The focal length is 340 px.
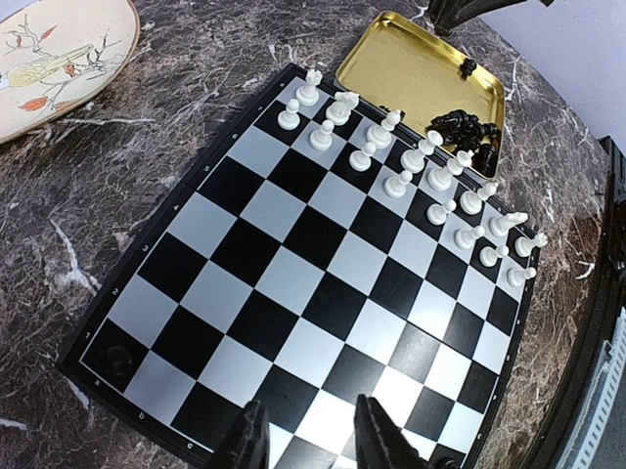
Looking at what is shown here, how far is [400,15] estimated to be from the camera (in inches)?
13.95

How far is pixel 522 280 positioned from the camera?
9.12 inches

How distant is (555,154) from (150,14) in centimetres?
50.2

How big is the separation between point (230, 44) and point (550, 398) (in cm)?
44.8

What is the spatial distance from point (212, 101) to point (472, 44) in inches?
14.62

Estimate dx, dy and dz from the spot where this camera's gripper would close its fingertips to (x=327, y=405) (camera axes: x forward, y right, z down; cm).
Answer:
(8.6, 1.1, 4.5)

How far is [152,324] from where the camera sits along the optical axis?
17.2 centimetres

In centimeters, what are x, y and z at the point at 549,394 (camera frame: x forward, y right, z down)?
(23.3, 23.0, 14.9)

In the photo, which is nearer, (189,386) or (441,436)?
(189,386)

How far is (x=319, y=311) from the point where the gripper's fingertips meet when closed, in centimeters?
10.5

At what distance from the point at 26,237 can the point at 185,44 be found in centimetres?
21.3

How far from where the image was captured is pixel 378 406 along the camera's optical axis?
82 millimetres

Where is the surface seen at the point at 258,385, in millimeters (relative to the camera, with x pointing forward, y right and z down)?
(175, -26, 84)

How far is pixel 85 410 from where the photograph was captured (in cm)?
15.8

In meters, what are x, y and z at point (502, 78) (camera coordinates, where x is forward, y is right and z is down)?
(0.365, 0.267, -0.212)

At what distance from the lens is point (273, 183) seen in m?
0.217

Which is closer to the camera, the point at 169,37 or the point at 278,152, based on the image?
the point at 278,152

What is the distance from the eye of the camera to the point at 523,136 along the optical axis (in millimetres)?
333

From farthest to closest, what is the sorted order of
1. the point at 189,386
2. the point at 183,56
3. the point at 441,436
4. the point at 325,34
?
the point at 325,34 → the point at 183,56 → the point at 441,436 → the point at 189,386

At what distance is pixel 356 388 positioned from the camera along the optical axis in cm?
18.6

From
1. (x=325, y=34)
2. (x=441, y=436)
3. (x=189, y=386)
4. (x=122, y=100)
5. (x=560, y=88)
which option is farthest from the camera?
(x=560, y=88)

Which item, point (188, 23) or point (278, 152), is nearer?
point (278, 152)

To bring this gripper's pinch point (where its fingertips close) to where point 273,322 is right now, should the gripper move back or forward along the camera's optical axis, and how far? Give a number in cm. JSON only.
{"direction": "forward", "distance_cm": 9.6}

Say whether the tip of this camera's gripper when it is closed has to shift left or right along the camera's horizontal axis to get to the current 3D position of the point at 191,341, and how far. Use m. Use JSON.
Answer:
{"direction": "left", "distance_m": 0.066}

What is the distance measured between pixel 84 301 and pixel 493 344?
0.943ft

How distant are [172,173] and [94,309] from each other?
10.6 cm

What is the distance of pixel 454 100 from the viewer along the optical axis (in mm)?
314
